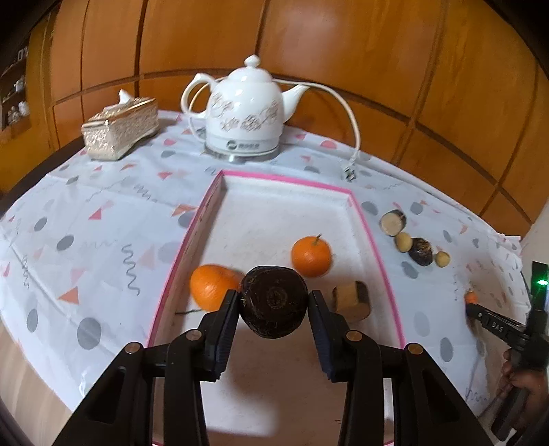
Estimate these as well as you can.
The camera depth at the dark round fruit located at (273,301) is 11 cm.
Of the white kettle located at (244,113) and the pink-rimmed tray located at (376,254), nearest the camera position is the pink-rimmed tray.
Seen from the camera, the stem located at (317,239) lies at a depth of 19 cm.
Measured point to point, the dark round fruit located at (273,301) and the gold tissue box located at (120,129) are 44 cm apart.
Judging by eye, the gold tissue box located at (120,129) is 30 cm from the camera.
The white kettle located at (244,113) lies at a distance from the stem located at (317,239) of about 25 cm.
The camera depth at the spot at pixel (137,145) is 37 cm.
